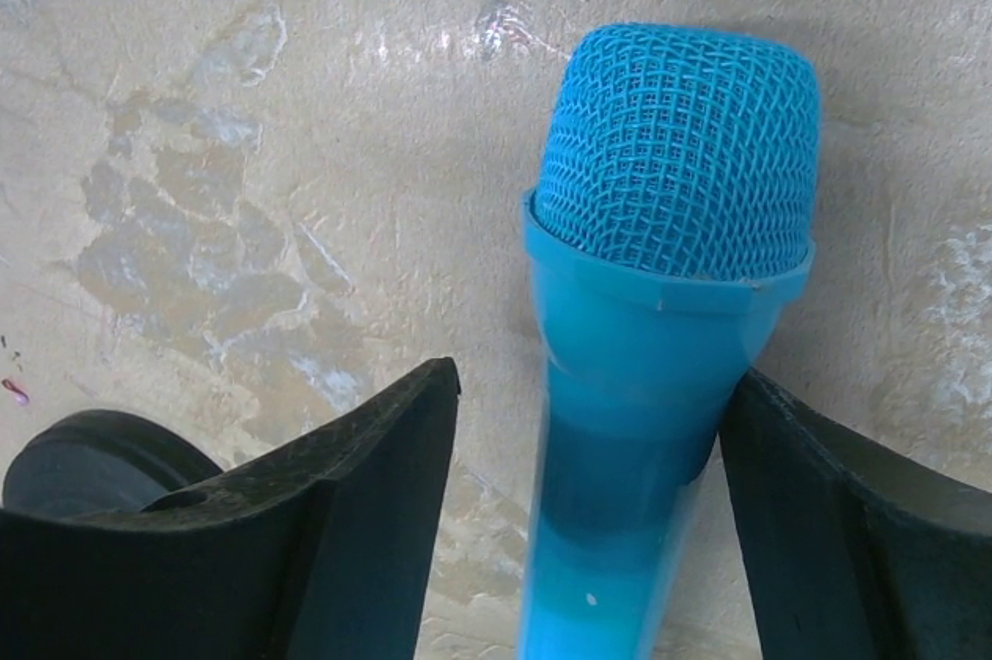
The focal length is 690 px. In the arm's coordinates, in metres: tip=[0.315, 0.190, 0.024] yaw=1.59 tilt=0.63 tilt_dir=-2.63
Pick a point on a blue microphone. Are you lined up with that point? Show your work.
Blue microphone: pixel (667, 208)
Where the gripper would land, going straight down: (580, 412)
Offset right in the picture ~ 0.026 m
Offset up in the picture ~ 0.050 m
Picture right, in the arm's axes = (cos(yaw), sin(yaw)) = (cos(1.59), sin(1.59)) = (-0.019, 1.000)
Picture up, in the arm's axes = (-sin(yaw), cos(yaw)) = (-1.000, -0.019)
Move = offset right * picture right + offset up * picture up = 0.026 * (-0.019, 1.000) + 0.050 * (-1.000, -0.019) = (-0.050, 0.025) m
New position = tip + move = (0.315, 0.190) + (-0.050, 0.025) = (0.265, 0.215) m
Length of the move = sqrt((-0.050)**2 + 0.025**2) = 0.056 m
Lined up (within 0.02 m)? 0.056 >= 0.02, so no
